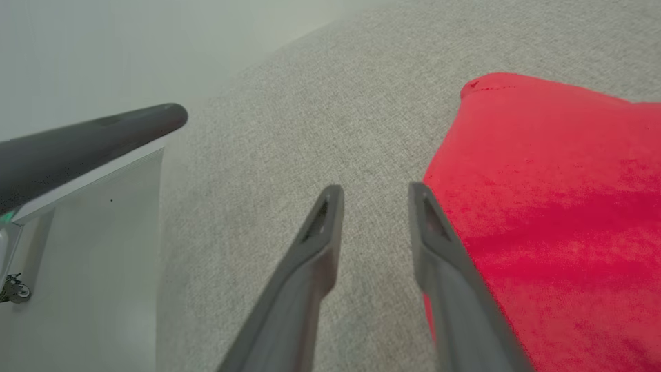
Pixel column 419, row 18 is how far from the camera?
0.26 meters.
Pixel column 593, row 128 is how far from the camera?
0.11 meters.
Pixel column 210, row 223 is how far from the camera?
0.20 meters.
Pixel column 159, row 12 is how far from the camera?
0.63 meters.
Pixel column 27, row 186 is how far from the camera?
0.12 meters.
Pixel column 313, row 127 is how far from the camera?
0.22 meters.
